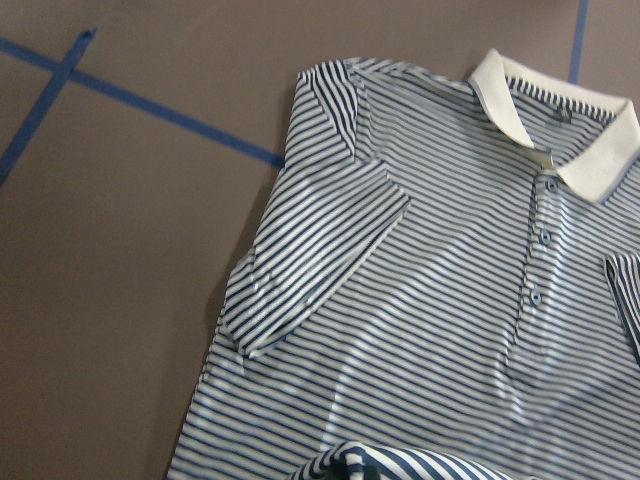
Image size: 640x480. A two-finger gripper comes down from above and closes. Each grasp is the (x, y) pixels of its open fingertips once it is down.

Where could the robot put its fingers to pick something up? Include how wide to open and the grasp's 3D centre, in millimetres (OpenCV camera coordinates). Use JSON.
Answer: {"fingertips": [[455, 90], [516, 87]], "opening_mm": 65, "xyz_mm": [149, -138, 417]}

